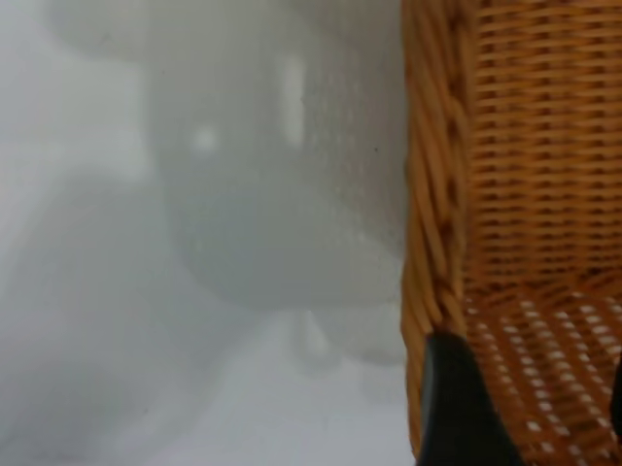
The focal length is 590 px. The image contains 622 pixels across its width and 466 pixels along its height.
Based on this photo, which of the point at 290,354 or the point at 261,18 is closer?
the point at 261,18

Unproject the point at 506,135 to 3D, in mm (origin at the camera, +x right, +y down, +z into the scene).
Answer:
(75, -42, 239)

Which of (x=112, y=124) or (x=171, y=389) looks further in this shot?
(x=171, y=389)

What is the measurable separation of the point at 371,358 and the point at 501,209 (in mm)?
84

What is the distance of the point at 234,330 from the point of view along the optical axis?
244mm

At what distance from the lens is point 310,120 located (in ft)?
0.764

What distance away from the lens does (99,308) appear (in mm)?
230

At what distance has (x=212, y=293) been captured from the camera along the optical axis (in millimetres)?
239

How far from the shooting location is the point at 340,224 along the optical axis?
0.245 m

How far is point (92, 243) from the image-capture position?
22.4cm

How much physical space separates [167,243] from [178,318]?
0.103 ft

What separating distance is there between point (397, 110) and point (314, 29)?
0.045 m

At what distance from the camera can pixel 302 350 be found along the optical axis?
253 millimetres

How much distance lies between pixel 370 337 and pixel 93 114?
0.468 ft

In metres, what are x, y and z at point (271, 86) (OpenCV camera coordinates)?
(-0.018, -0.059, 0.227)

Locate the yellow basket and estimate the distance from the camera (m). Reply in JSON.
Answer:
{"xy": [515, 193], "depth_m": 0.244}

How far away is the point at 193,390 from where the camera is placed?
0.246 m
